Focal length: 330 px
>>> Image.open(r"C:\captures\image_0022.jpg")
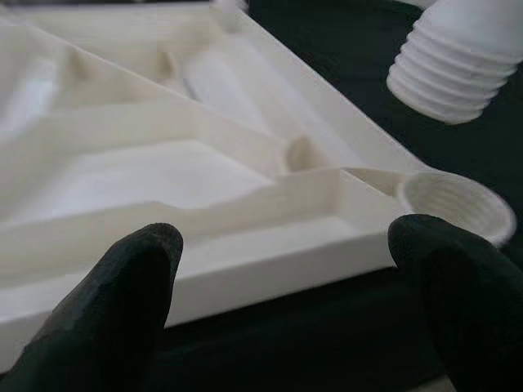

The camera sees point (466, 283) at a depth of 2.7 inches.
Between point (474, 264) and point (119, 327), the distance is 2.8 inches.
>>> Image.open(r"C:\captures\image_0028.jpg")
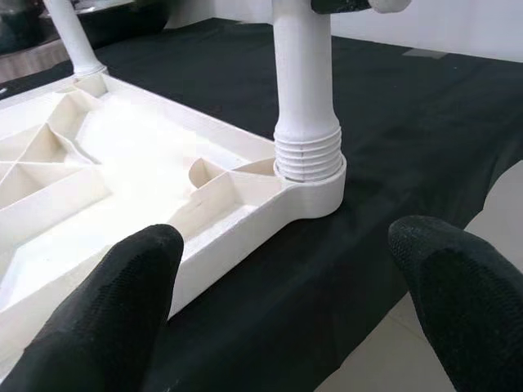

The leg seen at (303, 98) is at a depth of 8.5 inches.
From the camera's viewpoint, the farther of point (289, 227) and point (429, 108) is point (429, 108).
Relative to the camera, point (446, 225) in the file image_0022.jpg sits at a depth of 3.3 inches.
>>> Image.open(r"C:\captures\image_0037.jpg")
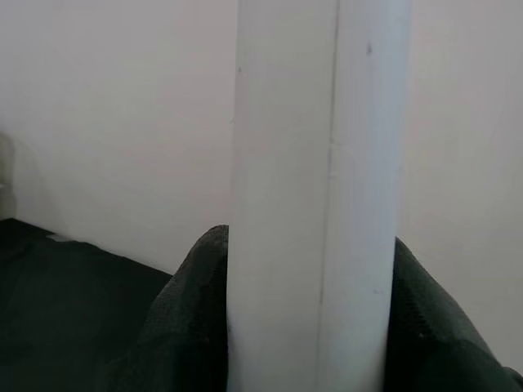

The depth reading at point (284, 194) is 2.4 inches.
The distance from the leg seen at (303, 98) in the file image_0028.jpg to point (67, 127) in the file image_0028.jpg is 13.8 inches.
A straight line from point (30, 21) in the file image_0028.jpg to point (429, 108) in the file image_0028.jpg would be 38.2 inches long.
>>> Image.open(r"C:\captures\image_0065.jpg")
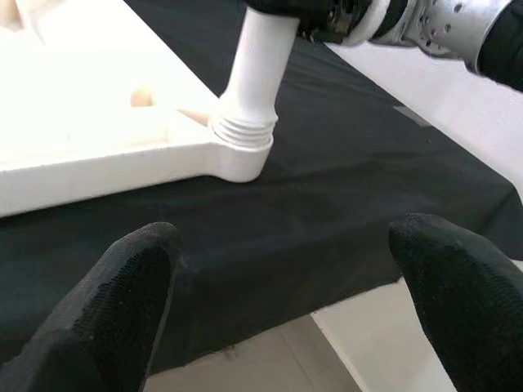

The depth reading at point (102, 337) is 2.4 inches.
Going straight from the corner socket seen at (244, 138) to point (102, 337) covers 9.9 inches.
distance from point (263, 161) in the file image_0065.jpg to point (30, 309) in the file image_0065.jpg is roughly 8.5 inches
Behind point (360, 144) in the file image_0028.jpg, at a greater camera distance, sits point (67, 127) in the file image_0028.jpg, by 2.6 inches.
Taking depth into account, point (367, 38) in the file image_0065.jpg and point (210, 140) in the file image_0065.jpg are 5.9 inches apart.
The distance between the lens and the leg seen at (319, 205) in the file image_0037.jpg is 2.4 inches.
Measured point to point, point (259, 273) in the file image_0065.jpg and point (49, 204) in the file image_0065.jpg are 6.7 inches apart.
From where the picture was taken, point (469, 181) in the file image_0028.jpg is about 12.3 inches away.
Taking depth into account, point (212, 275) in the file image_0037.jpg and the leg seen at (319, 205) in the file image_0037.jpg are 1.1 inches apart.
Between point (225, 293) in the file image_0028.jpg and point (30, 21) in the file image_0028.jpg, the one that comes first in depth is point (225, 293) in the file image_0028.jpg.
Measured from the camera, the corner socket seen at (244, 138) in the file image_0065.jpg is 11.8 inches away.
